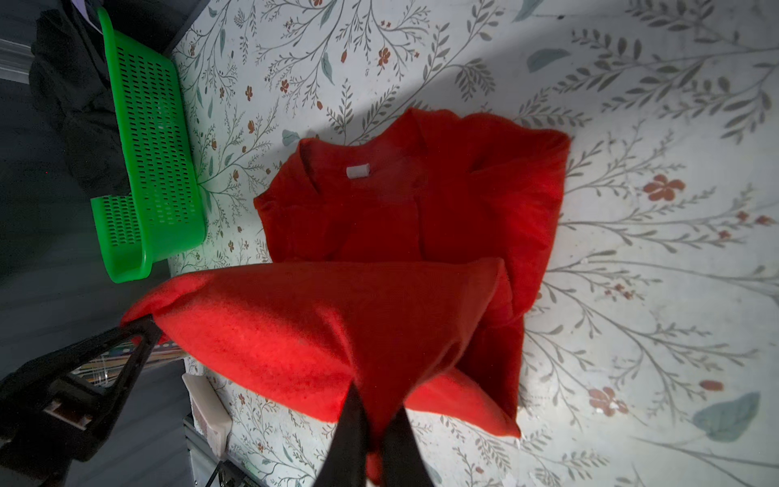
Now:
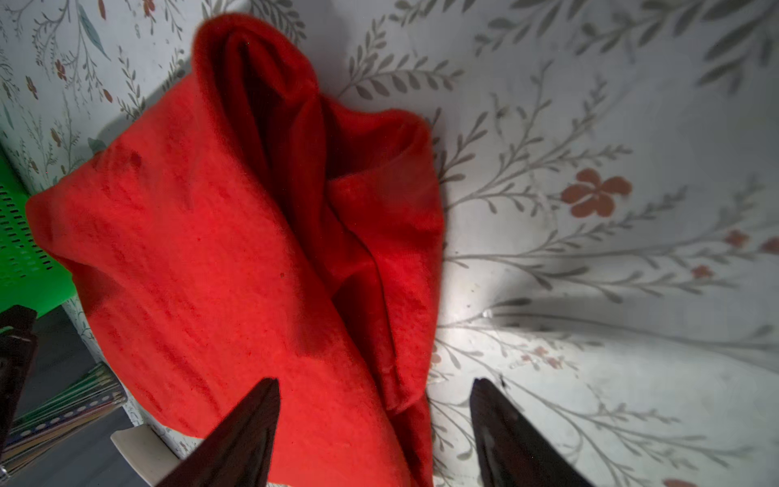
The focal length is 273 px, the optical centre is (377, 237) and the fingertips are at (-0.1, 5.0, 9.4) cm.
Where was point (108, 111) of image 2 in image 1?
[313, 114]
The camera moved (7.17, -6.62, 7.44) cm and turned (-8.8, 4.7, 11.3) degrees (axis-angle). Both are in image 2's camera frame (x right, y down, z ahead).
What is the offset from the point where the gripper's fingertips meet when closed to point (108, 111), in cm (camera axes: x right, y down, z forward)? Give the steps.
In image 1: (313, 114)
Lens distortion: small
With the camera's turn undone = (313, 114) rotated by (8.8, -4.7, -11.3) degrees = (252, 75)
Disparity in x = 252 - 108 = 144 px
Pixels from centre = 252 - 377 = -125 px
Depth = (focal length * move right - pixels from centre * move ahead) / disparity = (273 * 7.17 - (-125) * 7.44) / 144 = (1957.41 - (-930)) / 144 = 2887.41 / 144 = 20.1 cm
Right of the camera: about -19.8 cm
Down from the camera: about -8.7 cm
From the fingertips = (right, down, depth) - fingertips = (-19.8, -8.7, 20.1) - (-0.1, 5.0, 9.4) = (-19.7, -13.7, 10.7) cm
Between the fingers? no
